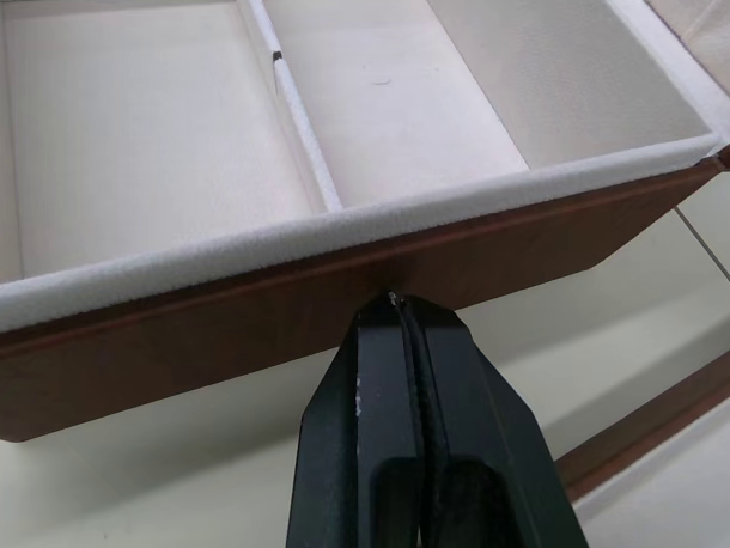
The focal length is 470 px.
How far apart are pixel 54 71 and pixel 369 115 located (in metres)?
0.112

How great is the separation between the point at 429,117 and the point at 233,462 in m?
0.138

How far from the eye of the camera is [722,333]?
16.0 cm

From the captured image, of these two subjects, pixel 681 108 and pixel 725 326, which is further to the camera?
pixel 725 326

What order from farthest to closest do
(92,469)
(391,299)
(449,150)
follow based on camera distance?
(449,150) > (92,469) > (391,299)

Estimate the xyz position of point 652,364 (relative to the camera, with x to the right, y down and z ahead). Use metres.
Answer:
(0.092, 0.029, 0.149)

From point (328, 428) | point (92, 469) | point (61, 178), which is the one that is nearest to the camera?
point (328, 428)

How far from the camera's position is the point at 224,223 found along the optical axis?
0.147 metres

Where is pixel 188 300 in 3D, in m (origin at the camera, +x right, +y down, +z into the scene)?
(-0.029, 0.004, 0.076)

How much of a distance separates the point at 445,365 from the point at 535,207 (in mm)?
45

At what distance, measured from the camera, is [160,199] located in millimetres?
147

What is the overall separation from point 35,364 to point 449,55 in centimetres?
18.7

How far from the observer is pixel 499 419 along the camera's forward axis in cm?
6.3

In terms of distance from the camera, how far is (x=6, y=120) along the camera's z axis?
0.478 feet

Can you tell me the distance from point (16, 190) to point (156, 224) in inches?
1.69

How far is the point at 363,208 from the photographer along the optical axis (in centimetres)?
7.9

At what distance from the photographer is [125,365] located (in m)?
0.090

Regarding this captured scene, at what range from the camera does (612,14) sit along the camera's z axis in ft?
0.433

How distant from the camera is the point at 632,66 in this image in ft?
0.426

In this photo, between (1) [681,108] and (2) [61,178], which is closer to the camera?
(1) [681,108]

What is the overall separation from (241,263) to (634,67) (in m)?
0.123

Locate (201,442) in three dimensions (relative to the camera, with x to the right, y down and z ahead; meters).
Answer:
(-0.041, 0.042, 0.116)

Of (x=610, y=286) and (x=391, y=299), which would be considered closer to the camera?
(x=391, y=299)
